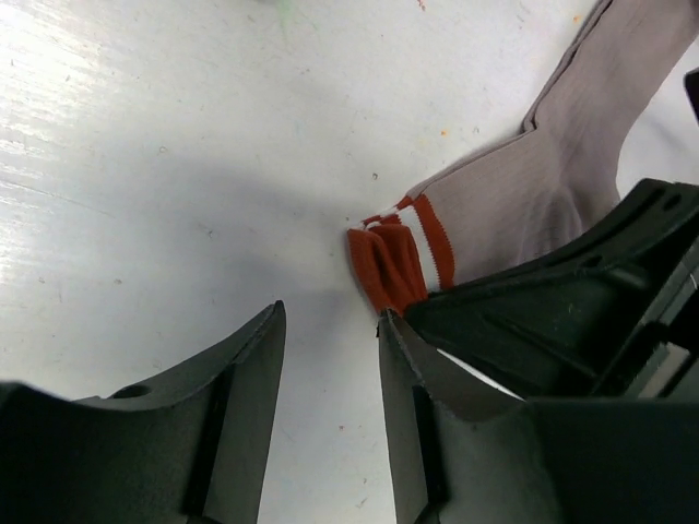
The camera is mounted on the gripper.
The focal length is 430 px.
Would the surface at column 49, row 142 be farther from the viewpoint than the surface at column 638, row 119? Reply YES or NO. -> NO.
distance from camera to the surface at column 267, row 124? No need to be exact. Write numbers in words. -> Sixteen centimetres.
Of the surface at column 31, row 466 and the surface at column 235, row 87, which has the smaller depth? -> The surface at column 31, row 466.
